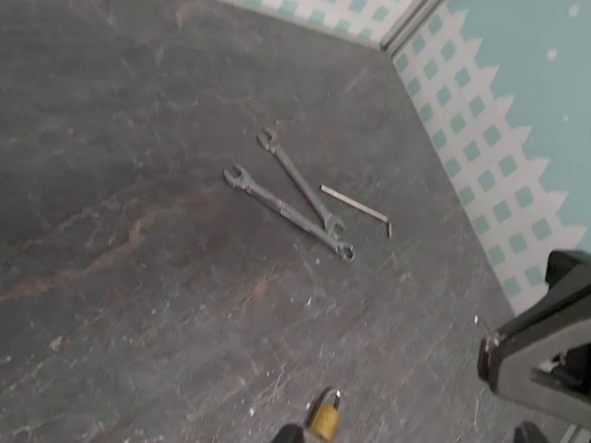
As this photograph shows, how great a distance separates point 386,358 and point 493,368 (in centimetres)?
32.5

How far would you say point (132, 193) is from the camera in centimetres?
40.5

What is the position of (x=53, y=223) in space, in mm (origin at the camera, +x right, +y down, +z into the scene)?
(-171, 1, 367)

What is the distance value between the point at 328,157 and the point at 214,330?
266 mm

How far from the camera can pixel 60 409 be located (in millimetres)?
316

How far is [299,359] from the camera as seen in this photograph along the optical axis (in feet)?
1.328

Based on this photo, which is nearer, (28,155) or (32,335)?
(32,335)

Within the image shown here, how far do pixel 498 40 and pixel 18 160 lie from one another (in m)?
0.662

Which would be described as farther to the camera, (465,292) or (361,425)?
(465,292)

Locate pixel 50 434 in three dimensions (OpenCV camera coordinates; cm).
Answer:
(-14.4, 12.4, 30.8)

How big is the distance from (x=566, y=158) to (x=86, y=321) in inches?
25.01

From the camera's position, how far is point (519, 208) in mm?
640

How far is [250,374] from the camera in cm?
37.8

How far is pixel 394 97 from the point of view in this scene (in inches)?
28.38

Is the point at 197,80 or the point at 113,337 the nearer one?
the point at 113,337

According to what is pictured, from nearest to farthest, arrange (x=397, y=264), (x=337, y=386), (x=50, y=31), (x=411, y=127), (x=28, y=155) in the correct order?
(x=28, y=155) < (x=337, y=386) < (x=50, y=31) < (x=397, y=264) < (x=411, y=127)

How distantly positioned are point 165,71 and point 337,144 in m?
0.219

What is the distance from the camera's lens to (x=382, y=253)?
1.720ft

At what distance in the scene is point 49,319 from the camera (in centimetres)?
33.6

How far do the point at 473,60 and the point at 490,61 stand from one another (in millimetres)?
36

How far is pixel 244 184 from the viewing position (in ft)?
1.519

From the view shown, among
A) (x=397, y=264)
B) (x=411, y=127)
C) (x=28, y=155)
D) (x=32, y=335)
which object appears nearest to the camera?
(x=32, y=335)

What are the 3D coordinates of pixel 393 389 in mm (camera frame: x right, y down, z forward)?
(110, 173, 439)
